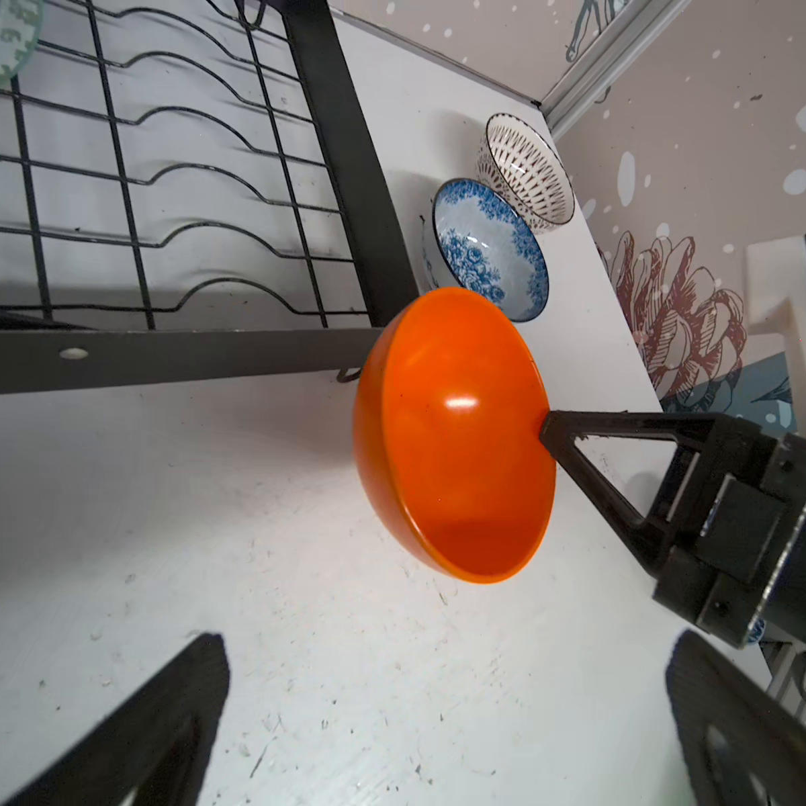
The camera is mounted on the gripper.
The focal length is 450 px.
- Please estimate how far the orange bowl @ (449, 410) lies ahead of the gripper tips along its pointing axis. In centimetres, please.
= 13.2
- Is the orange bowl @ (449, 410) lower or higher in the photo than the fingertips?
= higher
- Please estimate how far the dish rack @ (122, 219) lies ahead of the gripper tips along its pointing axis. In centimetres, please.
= 19.2
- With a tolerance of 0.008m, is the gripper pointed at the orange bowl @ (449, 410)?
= nope
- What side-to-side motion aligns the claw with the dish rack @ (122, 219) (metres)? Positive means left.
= 0.167
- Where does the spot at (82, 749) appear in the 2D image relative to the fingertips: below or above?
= below
